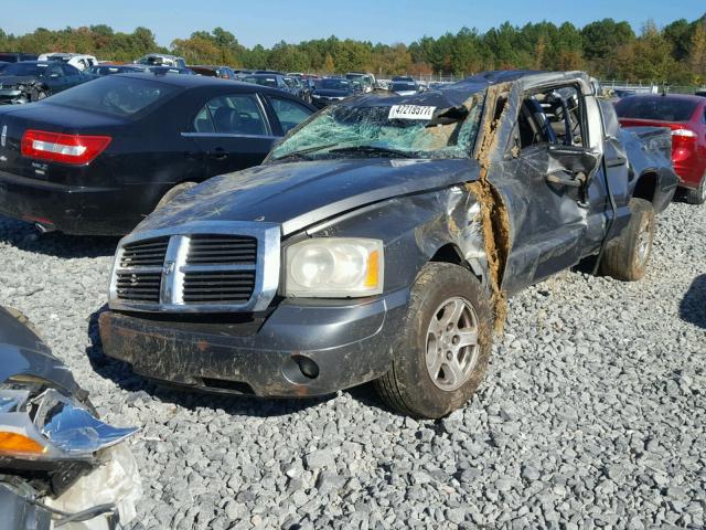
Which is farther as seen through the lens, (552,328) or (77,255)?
(77,255)

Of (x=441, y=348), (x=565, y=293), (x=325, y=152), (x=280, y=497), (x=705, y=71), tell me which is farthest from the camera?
(x=705, y=71)

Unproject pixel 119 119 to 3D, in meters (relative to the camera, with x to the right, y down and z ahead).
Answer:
(-1.91, -1.19, 6.07)

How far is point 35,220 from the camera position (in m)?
5.78

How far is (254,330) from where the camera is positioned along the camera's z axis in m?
3.20

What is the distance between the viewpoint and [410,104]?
462cm

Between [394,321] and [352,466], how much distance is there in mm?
664

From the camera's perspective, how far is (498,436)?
138 inches

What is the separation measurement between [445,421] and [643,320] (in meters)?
2.36

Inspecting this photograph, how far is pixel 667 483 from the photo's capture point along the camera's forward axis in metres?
3.16

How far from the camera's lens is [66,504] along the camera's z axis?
2.06 meters

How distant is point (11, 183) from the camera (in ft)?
19.2

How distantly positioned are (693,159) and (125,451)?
954cm

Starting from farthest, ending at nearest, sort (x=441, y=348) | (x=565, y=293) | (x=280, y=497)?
(x=565, y=293) → (x=441, y=348) → (x=280, y=497)

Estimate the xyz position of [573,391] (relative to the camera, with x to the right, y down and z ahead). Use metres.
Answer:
(1.20, 0.69, 4.05)

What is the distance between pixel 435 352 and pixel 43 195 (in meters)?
3.59

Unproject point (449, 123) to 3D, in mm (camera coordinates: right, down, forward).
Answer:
(579, -851, 4457)

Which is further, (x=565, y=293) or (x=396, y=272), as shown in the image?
(x=565, y=293)

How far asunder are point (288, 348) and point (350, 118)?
7.29ft

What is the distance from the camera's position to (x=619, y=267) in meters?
6.01

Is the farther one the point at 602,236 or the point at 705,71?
the point at 705,71

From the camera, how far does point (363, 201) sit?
3.48 metres

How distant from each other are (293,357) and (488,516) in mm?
1009
